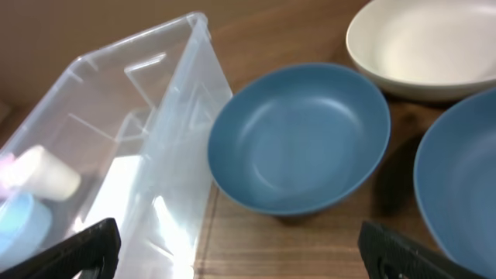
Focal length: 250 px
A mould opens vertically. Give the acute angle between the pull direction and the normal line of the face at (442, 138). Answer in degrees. 63
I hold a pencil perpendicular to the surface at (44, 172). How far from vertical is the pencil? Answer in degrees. 75
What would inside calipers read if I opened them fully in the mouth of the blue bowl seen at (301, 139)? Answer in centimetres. 19.3
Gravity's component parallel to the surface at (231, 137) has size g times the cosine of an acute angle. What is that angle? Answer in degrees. 33
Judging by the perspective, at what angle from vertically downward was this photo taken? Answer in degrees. 43
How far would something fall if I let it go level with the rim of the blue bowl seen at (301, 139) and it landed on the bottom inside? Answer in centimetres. 4.5
